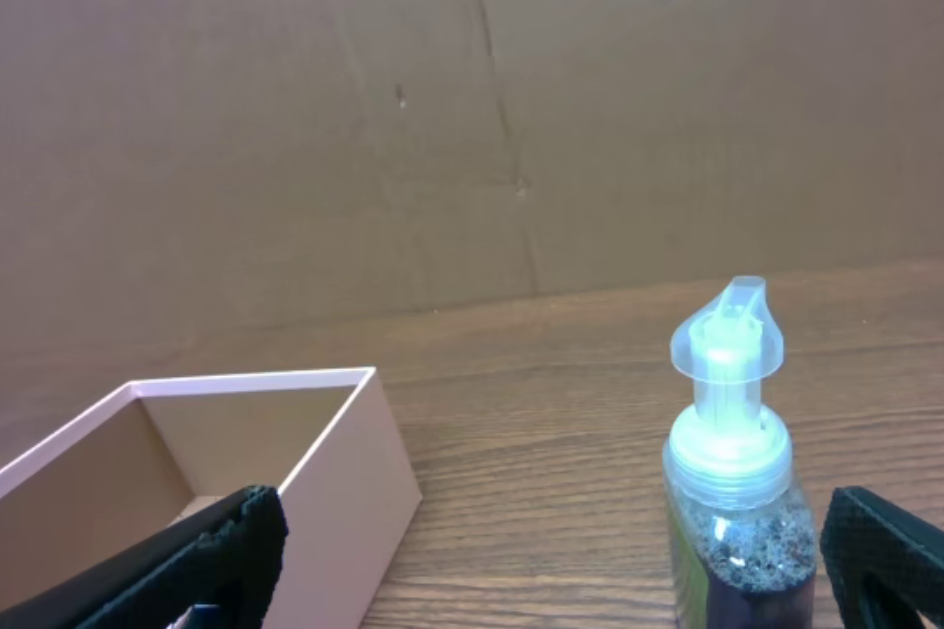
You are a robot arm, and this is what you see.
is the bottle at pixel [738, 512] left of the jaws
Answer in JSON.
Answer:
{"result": false}
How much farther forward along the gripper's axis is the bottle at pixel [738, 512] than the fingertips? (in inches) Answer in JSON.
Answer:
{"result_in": 2.9}
